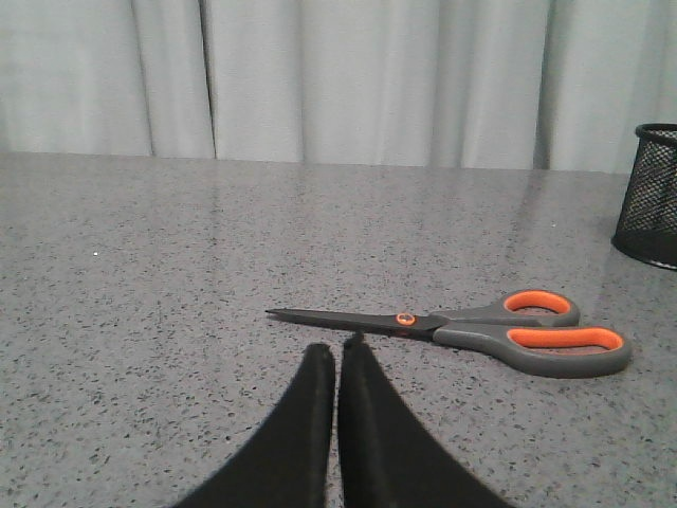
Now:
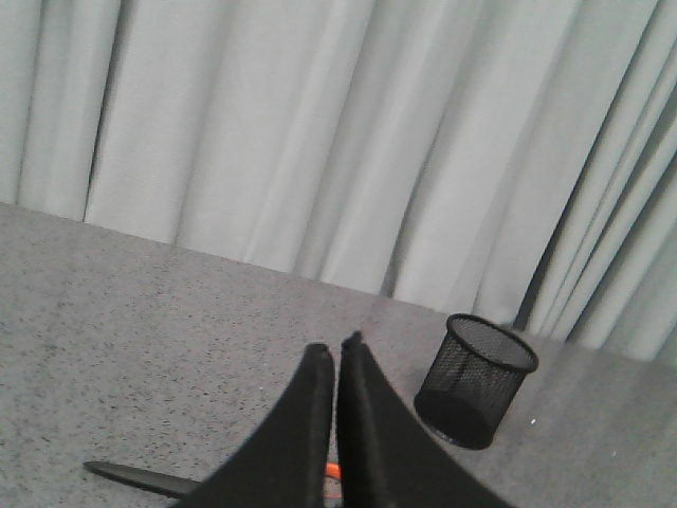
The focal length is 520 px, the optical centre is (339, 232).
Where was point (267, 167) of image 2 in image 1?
[376, 53]
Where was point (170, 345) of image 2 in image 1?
[326, 230]
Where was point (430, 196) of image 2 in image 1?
[568, 38]
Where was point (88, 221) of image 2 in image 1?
[220, 157]
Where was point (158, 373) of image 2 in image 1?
[320, 249]
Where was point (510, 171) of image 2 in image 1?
out of view
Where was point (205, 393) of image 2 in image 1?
[374, 258]
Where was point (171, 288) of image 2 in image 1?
[312, 191]
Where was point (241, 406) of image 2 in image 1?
[415, 265]
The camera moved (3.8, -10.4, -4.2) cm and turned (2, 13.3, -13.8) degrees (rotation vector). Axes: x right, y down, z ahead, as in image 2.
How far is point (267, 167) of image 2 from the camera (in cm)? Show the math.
In image 1: (376, 53)
Lens distortion: small
Without the rotation = (376, 53) rotated by (-2, -13.3, 13.8) degrees = (295, 72)
Parallax in y = 72 - 167 = -95 px
Pixels from centre = 72 - 232 = -160 px
Depth = (focal length * move down - pixels from centre * move ahead) / parallax = (520 * (-10.4) - (-160) * (-4.2)) / (-95) = (-5408 - 672) / (-95) = -6080 / (-95) = 64.0 cm
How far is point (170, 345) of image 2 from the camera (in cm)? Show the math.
In image 1: (326, 230)
Lens distortion: small
Without the rotation = (326, 230) rotated by (-2, -13.3, 13.8) degrees = (202, 230)
Parallax in y = 230 - 345 = -115 px
Pixels from centre = 230 - 232 = -2 px
Depth = (focal length * move down - pixels from centre * move ahead) / parallax = (520 * (-10.4) - (-2) * (-4.2)) / (-115) = (-5408 - 8.4) / (-115) = -5416.4 / (-115) = 47.1 cm
